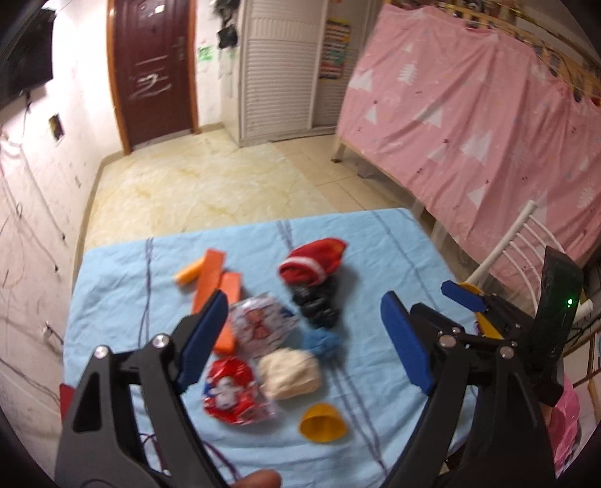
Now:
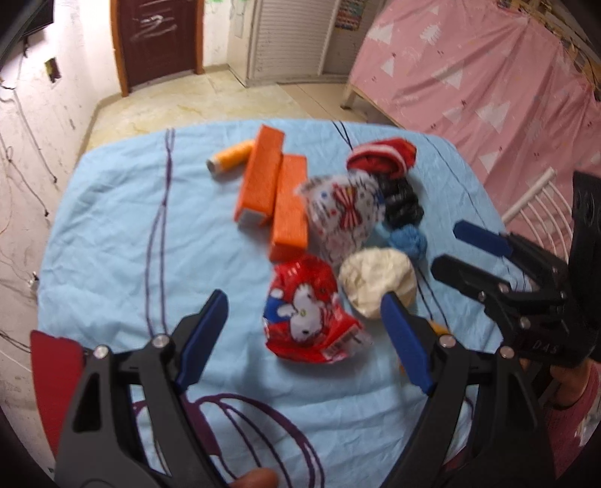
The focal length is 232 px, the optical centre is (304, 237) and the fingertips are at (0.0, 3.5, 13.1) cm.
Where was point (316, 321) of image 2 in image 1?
[232, 399]
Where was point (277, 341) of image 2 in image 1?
[210, 408]
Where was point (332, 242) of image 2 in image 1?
[250, 347]
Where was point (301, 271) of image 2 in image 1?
[225, 367]
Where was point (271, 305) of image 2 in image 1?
[207, 386]
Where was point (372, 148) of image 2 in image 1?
[294, 260]
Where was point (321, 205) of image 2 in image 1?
[236, 324]
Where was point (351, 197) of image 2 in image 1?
[258, 317]
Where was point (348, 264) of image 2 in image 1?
[261, 361]
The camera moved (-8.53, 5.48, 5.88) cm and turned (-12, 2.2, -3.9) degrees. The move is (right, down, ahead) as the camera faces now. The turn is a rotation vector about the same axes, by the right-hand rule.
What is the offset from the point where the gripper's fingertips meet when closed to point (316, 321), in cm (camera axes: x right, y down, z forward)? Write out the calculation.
In image 1: (232, 399)
Lens distortion: too large to triangulate
Depth by eye ≈ 12.2 cm
Right of the camera ≈ 0.7 cm
Down from the camera ≈ 4.6 cm
From the fingertips = (right, down, depth) − fingertips = (0.7, 4.6, 12.2) − (0.0, 3.5, 13.1) = (0.7, 1.1, -0.9) cm
Would the fingertips close on that exact spot? yes
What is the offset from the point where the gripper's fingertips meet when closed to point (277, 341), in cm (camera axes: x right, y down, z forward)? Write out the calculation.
In image 1: (210, 408)
Lens distortion: too large to triangulate
Depth by eye ≈ 11.9 cm
Right of the camera ≈ -1.5 cm
Down from the camera ≈ 5.8 cm
From the fingertips = (right, down, depth) − fingertips = (-1.5, 5.8, 11.9) − (0.0, 3.5, 13.1) = (-1.5, 2.3, -1.2) cm
Would the fingertips close on that exact spot? no
